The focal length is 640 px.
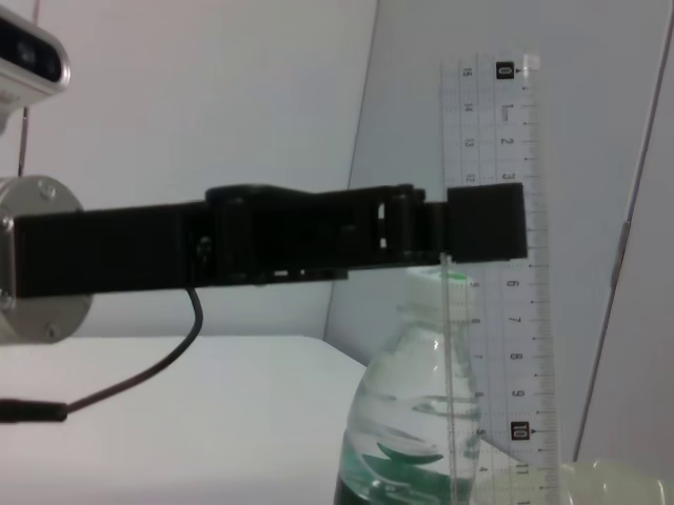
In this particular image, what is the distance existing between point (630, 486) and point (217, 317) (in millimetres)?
491

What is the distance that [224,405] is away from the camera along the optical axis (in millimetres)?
542

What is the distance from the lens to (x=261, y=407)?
551 mm

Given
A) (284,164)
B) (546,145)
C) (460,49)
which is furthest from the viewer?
(284,164)

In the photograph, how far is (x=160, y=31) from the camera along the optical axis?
651mm

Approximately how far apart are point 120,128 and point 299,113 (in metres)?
0.204

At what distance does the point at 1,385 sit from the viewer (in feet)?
1.668

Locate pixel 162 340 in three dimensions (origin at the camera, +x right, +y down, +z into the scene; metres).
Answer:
(-0.195, 0.093, 0.690)

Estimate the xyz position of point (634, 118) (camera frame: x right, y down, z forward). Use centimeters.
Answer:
(21.1, -9.9, 46.9)

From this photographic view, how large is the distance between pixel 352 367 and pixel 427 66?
337 mm

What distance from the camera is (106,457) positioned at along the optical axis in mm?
426

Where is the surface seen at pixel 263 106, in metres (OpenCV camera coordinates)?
(-0.091, -0.168, 0.725)

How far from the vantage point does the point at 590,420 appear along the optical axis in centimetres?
48.4

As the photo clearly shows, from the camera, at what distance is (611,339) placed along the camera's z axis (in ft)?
1.553

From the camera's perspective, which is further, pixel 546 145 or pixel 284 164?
pixel 284 164

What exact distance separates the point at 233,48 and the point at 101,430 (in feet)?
1.387

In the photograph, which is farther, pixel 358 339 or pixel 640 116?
pixel 358 339

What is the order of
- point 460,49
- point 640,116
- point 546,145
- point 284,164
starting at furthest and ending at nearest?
point 284,164
point 460,49
point 546,145
point 640,116

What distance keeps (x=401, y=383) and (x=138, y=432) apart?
0.902ft

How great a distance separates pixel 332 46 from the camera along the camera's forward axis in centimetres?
75.3

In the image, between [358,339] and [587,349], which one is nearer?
[587,349]

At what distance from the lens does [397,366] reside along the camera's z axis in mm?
270

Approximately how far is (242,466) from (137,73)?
1.355 ft
